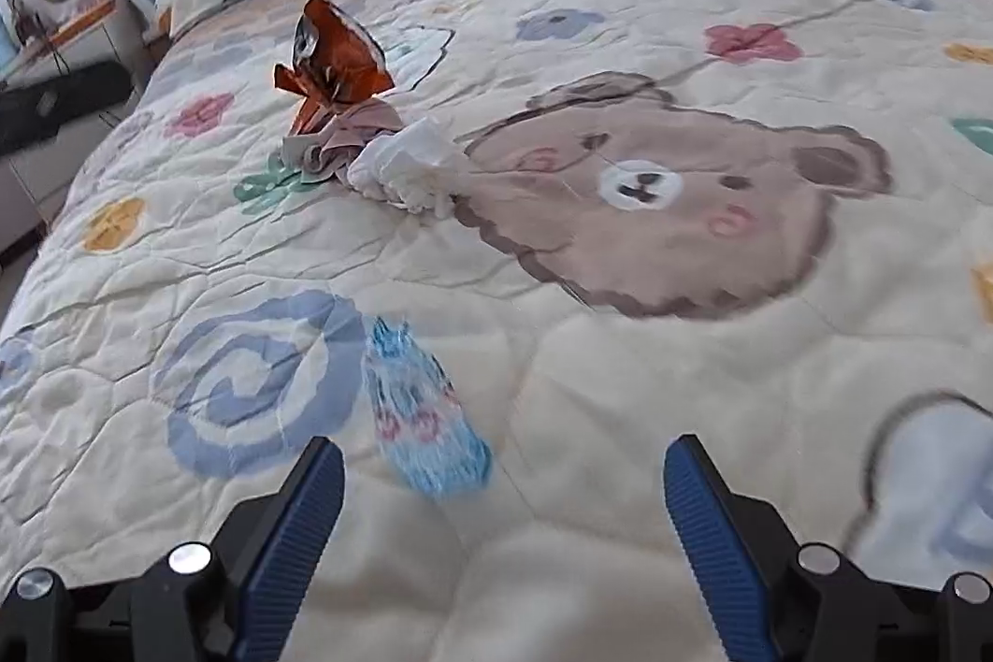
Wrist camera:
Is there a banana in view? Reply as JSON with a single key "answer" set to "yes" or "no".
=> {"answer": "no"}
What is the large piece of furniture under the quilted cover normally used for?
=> Sleeping or resting on
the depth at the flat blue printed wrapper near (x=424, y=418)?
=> That's 19.3 centimeters.
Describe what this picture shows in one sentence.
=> A gripper with two blue-padded fingers is open over a cream quilted cover printed with a bear and flowers, on which lie a blue wrapper, a crumpled orange wrapper and some crumpled white and pinkish material.
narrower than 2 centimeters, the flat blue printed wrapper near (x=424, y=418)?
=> no
